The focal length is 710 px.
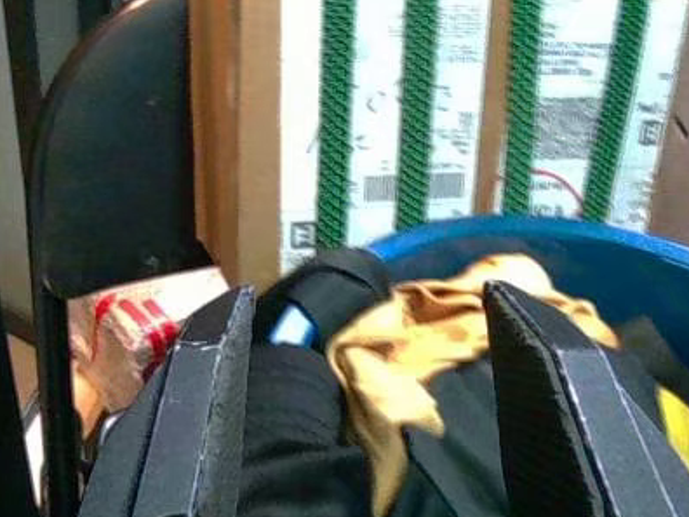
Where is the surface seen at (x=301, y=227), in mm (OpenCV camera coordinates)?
(-20, -15, 333)

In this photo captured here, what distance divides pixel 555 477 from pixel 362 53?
0.867 ft

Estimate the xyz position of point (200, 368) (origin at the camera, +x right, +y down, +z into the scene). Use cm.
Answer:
(-1.7, 1.3, 8.5)

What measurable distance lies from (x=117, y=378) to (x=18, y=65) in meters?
0.393

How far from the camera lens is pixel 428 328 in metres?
0.313

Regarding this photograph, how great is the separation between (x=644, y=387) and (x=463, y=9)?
195mm

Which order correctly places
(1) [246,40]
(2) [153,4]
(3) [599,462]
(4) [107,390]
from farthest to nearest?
1. (4) [107,390]
2. (2) [153,4]
3. (1) [246,40]
4. (3) [599,462]

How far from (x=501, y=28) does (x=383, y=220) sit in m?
0.105

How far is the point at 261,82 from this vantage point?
310mm

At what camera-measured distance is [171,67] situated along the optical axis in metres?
0.391

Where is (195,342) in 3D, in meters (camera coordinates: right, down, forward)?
(-0.019, 0.011, 0.091)

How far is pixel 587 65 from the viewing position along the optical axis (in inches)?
14.11

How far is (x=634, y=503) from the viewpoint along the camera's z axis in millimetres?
71

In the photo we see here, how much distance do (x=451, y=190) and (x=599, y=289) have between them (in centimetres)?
9.2

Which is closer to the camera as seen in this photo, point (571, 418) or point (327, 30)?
point (571, 418)

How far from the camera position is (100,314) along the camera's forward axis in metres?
0.869

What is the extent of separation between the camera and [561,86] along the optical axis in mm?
357

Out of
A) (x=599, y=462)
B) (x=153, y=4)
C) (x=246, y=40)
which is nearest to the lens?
(x=599, y=462)

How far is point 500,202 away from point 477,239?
29mm

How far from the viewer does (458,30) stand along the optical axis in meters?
0.330

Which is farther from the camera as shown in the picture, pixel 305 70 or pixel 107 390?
pixel 107 390

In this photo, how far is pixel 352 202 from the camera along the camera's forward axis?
33.7cm

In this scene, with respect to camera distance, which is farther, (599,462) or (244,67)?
(244,67)
